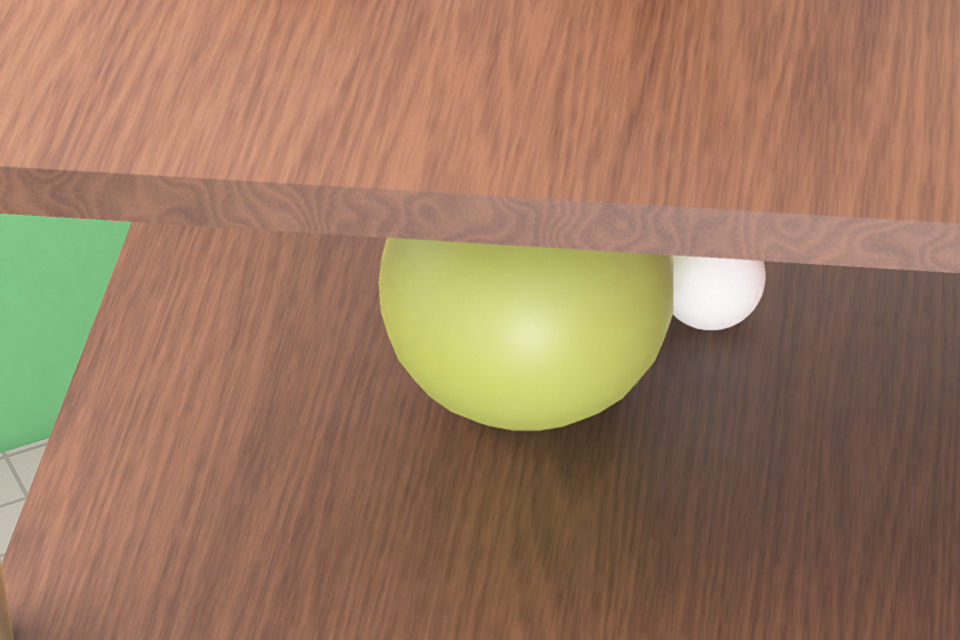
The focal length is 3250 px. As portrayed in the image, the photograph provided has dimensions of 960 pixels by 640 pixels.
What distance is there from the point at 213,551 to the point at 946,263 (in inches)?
8.81

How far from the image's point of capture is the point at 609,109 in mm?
705

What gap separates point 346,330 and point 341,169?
0.19 metres

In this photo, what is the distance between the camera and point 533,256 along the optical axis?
798 millimetres

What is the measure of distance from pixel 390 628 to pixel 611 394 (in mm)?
85

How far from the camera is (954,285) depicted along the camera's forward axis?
88.5 centimetres

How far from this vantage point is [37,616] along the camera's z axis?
0.80 metres

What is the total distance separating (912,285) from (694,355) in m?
0.07

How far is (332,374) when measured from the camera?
0.86 meters

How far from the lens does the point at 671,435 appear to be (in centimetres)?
84.1

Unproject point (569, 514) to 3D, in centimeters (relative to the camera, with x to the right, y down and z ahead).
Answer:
(2.3, 4.9, 81.8)

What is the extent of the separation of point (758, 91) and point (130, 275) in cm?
25.2

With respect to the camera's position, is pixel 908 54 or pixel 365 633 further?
pixel 365 633

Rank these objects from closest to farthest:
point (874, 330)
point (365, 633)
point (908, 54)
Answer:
point (908, 54), point (365, 633), point (874, 330)

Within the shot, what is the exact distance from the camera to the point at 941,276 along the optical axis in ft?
2.92

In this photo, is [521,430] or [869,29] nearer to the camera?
[869,29]

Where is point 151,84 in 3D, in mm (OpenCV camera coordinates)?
(-73, -52, 719)

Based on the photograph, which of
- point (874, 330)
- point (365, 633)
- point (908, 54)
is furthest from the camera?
point (874, 330)

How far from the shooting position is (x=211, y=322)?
884 mm

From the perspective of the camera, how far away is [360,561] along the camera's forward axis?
80.7 cm

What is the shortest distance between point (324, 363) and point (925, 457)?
162mm

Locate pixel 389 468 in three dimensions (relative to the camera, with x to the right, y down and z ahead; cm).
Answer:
(-2.3, 3.8, 83.4)
